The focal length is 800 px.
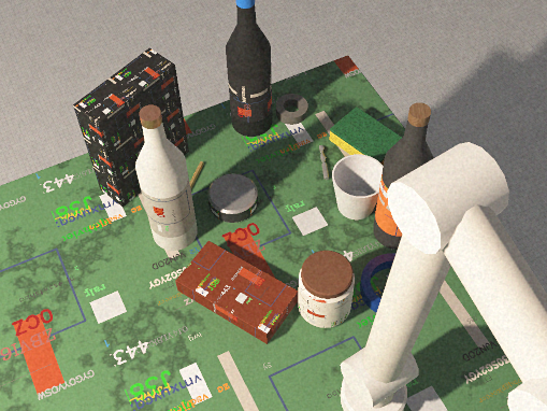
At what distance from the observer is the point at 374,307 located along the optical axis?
1252 mm

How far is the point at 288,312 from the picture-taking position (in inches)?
49.44

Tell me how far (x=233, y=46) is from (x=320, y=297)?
44.2 cm

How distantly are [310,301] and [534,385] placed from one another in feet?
1.871

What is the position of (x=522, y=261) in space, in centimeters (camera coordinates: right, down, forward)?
(21.1, 4.8, 67.7)

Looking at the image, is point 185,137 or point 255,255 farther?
point 185,137

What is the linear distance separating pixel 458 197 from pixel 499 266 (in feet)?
0.219

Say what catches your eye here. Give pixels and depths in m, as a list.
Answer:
- bottle [248, 70]: 1.332 m
- sponge [363, 136]: 1.428 m

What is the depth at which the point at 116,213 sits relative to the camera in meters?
1.378

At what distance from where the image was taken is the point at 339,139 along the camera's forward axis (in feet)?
4.714

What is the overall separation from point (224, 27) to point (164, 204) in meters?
1.706

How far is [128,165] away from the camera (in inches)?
52.21

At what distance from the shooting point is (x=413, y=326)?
898mm

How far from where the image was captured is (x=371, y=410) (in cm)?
113.4

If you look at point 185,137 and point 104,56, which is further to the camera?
point 104,56

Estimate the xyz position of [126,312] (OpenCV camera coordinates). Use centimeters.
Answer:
(-23.4, 17.0, 126.8)

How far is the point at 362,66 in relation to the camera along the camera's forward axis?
2.695m
